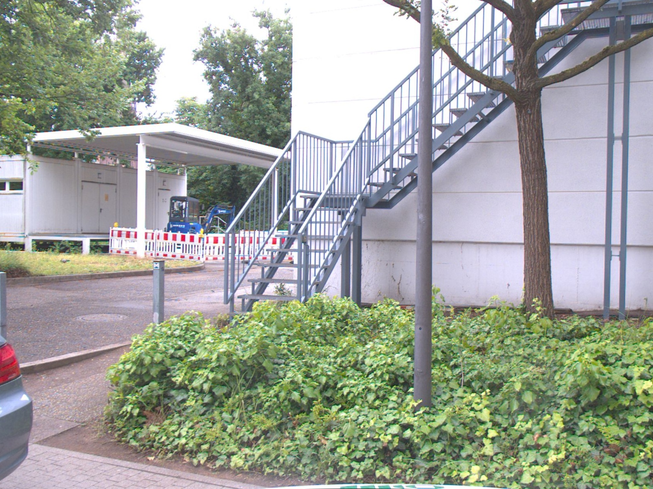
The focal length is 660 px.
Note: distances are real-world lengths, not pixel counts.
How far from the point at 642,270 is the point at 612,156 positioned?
1.64 m

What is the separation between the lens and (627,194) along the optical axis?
9339 millimetres

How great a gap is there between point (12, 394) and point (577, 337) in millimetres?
4271

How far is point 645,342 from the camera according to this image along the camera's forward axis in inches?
177

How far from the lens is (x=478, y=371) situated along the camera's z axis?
171 inches

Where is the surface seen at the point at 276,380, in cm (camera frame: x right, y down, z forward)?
(-36, 92, 471)

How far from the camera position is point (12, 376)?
3231 mm

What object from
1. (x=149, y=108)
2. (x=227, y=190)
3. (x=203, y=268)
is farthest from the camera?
(x=149, y=108)

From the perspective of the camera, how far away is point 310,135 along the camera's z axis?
11.5 meters

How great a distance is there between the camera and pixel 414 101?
35.0ft

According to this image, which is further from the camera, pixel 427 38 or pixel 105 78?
pixel 105 78

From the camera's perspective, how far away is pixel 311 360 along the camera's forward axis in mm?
4788

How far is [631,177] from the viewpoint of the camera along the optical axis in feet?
30.7

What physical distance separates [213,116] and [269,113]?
314 centimetres

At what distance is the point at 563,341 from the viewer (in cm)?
465

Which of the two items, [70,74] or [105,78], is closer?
[70,74]

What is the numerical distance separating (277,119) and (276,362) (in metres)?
36.7

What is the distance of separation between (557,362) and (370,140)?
5.64 meters

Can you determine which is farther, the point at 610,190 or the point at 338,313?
the point at 610,190

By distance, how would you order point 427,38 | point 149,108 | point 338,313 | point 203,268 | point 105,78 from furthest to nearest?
point 149,108 → point 203,268 → point 105,78 → point 338,313 → point 427,38

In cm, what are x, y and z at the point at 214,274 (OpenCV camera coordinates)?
(-324, 83, 1936)

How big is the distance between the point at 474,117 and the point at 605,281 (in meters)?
3.06

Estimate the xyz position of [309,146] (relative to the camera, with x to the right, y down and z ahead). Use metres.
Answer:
(-0.28, -1.64, 11.52)
